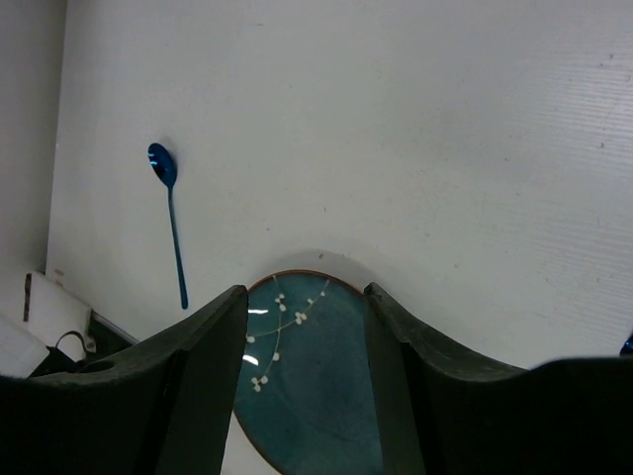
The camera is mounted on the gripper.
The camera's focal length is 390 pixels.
Guess how far the spoon handle is from the lens. No need to be exact. Approx. 50 cm
Can you see if the spoon handle is left of the fingertips? Yes or no? Yes
Estimate the left/right move needed to align the gripper with the plate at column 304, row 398. No need to be exact. Left 1 cm
How much approach distance remains between the fingertips and the plate? No need to be exact. Approx. 5 cm
